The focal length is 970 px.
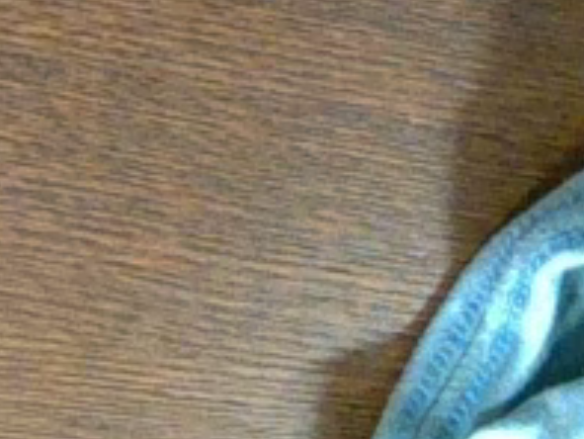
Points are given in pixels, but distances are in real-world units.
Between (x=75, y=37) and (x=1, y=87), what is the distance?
14mm

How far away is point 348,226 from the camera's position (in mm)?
163

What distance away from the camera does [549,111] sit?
0.533 feet

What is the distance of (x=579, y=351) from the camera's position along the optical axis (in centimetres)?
16.7

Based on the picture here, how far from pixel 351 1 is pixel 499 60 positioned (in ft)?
0.09

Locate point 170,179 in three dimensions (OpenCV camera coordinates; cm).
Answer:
(-2.0, -0.7, 15.6)

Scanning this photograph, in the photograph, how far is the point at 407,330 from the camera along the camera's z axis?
0.17m

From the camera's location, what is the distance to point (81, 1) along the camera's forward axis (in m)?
0.15

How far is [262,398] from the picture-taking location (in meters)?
0.17

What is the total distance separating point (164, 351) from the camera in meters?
0.17

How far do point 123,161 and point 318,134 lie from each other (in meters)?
0.03

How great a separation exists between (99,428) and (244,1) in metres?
0.08

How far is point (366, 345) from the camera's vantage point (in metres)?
0.17

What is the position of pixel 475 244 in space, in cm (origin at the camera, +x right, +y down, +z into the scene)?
(3.0, 0.4, 16.8)

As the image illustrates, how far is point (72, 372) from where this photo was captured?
164mm

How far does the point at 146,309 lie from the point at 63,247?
0.02m

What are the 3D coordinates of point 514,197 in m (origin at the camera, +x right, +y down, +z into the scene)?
(0.037, -0.004, 0.166)
